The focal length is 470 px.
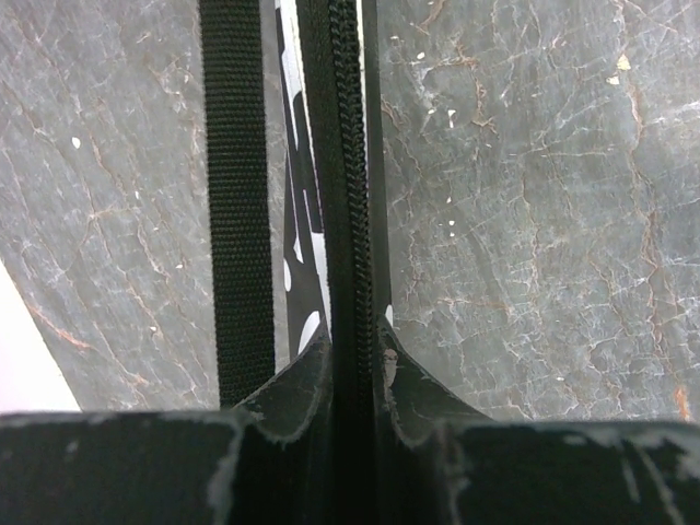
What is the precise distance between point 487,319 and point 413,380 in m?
0.21

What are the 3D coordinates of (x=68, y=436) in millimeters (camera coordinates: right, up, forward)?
(-19, -12, 33)

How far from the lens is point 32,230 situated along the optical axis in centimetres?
39.8

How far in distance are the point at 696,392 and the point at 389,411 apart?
0.27m

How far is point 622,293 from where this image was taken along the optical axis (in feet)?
0.83

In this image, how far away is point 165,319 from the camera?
393 mm

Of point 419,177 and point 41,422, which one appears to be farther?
point 419,177

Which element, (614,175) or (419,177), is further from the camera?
(419,177)

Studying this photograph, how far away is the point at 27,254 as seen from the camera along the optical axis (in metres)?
0.42

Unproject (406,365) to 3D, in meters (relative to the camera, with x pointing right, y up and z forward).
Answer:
(0.012, -0.021, 0.098)

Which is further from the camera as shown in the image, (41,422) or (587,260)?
(587,260)

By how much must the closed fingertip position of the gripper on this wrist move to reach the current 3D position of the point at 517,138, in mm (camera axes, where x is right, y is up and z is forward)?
(82, 81, 85)

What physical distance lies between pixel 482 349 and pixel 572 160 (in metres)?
0.13

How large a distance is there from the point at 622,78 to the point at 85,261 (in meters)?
0.40

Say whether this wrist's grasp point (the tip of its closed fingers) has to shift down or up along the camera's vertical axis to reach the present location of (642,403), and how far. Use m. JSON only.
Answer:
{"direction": "down", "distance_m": 0.066}

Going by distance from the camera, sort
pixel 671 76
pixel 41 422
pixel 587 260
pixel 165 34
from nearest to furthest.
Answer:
pixel 41 422
pixel 671 76
pixel 587 260
pixel 165 34

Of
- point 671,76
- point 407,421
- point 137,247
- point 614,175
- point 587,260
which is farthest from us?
point 137,247

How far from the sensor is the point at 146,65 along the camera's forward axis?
0.946 ft

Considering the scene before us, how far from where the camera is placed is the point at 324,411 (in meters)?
0.07

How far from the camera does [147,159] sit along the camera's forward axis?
0.32 meters

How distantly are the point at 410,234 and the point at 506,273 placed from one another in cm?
6.0

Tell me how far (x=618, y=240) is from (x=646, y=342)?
67 mm

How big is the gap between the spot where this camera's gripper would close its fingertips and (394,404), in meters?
0.07

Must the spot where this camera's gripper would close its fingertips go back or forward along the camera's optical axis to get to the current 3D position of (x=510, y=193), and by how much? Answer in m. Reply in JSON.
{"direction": "forward", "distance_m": 0.099}

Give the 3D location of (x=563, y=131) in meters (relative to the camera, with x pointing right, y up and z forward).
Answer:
(0.104, 0.063, 0.226)

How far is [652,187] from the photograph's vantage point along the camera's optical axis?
0.22 metres

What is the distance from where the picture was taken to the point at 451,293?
0.29 meters
